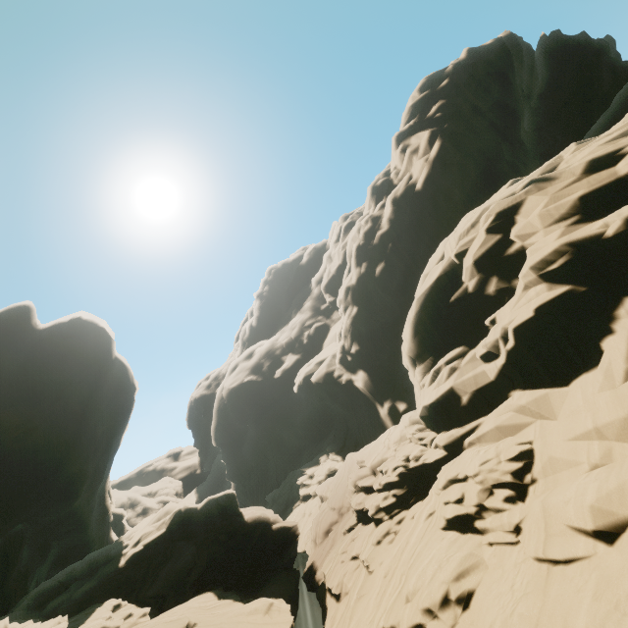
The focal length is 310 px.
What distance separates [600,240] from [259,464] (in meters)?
66.4

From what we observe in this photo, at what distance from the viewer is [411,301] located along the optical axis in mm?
37281

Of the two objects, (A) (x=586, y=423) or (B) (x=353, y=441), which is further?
(B) (x=353, y=441)

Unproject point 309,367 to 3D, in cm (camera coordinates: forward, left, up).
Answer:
(4912, 69, -837)

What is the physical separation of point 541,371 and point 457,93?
37.3m

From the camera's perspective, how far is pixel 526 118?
41.3m

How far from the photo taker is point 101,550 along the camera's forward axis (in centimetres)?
1984

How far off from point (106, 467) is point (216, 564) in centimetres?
2106

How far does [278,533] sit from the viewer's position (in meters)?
20.0

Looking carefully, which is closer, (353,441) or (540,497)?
(540,497)

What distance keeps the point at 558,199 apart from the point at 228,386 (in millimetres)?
65993

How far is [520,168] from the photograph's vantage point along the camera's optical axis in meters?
34.6

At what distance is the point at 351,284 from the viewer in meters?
43.0

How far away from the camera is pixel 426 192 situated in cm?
3422

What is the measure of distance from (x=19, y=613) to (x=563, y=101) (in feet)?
220

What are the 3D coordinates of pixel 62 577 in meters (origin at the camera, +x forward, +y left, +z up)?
(19.33, 15.49, -16.22)

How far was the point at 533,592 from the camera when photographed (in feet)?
27.9

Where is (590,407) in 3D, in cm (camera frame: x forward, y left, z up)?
(1070, -942, -319)

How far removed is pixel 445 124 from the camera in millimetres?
34156

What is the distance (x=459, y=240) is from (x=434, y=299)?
377cm

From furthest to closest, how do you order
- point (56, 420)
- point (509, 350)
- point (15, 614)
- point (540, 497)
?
point (56, 420) > point (15, 614) > point (509, 350) > point (540, 497)

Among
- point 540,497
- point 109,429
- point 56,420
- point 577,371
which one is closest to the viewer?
point 540,497

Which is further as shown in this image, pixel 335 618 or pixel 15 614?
pixel 15 614
